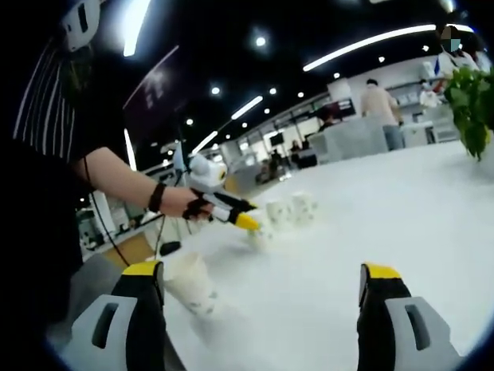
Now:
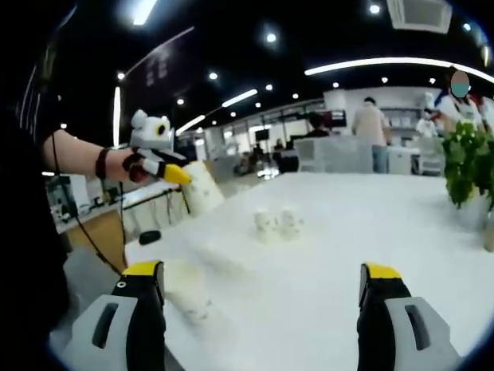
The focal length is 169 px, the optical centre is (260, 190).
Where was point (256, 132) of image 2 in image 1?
[271, 138]
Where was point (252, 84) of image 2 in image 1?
[255, 91]
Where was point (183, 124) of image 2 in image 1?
[198, 144]
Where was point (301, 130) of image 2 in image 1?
[314, 127]
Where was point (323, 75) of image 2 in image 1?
[321, 67]
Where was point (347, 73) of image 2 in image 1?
[344, 60]
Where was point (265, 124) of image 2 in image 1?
[278, 129]
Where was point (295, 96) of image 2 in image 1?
[300, 94]
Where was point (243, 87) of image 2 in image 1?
[247, 96]
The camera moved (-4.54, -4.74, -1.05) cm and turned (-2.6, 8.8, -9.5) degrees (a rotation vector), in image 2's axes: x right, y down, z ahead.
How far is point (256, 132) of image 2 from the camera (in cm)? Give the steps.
Same point in image 1: (271, 138)
Lens distortion: small
Corrected for the turn = (271, 138) rotated by (2.6, -8.8, 9.5) degrees = (254, 130)
Disparity in x = 254 - 256 = -2 px, too small to triangulate
Depth ~ 486.0 cm
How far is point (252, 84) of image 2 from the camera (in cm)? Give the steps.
Same point in image 1: (255, 91)
Lens distortion: too large to triangulate
Depth ~ 378.1 cm
